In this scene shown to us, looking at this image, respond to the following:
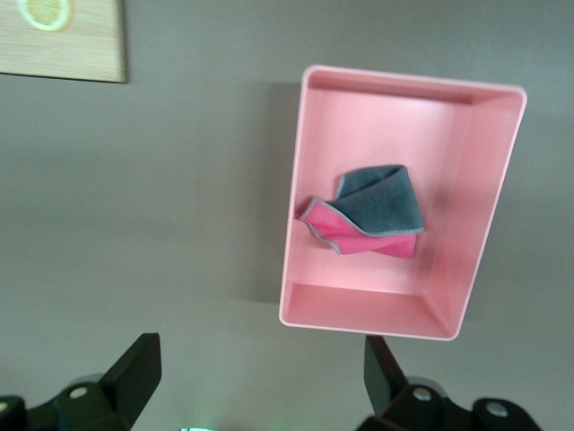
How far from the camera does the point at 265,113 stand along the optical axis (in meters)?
0.481

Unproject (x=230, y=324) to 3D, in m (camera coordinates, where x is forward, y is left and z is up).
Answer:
(0.584, 0.098, -0.181)

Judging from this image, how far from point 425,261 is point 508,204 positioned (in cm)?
14.6

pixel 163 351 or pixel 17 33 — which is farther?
pixel 163 351

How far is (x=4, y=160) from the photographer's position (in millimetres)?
507

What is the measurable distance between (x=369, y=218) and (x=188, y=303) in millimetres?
324

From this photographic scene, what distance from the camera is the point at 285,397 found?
2.061ft

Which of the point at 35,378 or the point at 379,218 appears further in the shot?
the point at 35,378

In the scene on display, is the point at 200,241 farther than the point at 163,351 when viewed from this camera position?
No

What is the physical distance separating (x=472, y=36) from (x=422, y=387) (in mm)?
484

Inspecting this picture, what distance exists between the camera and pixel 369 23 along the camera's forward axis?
44.4cm

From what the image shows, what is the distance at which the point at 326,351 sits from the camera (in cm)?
59.6

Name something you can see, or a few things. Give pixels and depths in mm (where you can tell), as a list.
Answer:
- cloth [372, 211]: 493 mm
- bin [294, 270]

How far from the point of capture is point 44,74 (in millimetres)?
462

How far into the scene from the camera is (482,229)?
426mm

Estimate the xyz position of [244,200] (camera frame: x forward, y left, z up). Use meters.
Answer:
(0.520, 0.067, 0.024)

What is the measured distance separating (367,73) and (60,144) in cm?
43.7

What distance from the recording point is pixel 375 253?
0.546 m
